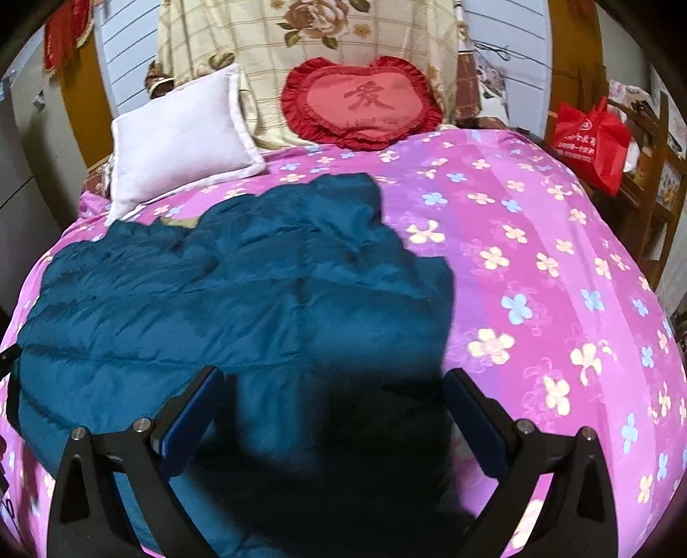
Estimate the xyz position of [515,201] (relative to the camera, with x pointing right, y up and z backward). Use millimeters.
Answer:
(301, 150, -335)

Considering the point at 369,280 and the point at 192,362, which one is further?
the point at 369,280

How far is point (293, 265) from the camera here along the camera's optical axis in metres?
0.172

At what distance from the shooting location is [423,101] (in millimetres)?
581

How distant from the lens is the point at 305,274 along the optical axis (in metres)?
0.169

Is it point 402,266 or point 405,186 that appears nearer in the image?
point 402,266

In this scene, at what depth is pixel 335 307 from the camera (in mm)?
145

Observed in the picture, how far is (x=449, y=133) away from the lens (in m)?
0.545

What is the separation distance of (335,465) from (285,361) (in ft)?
0.192

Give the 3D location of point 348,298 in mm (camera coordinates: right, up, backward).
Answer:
(9, -3, -150)

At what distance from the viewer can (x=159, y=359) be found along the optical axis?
13.2 centimetres

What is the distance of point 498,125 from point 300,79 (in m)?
0.599

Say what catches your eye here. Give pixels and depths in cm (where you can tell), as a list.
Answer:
- white pillow (180, 133): 45.8 cm
- cream floral quilt (300, 43)
- jacket (241, 278): 17.0 cm
- red heart cushion (361, 103): 56.3 cm
- red bag (592, 137)
- bed (537, 278): 22.9 cm

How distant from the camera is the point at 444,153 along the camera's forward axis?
0.476 m

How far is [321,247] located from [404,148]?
1.653 feet

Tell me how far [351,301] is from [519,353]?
16.1 centimetres

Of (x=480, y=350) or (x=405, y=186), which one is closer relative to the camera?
(x=480, y=350)

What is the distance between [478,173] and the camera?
1.330ft
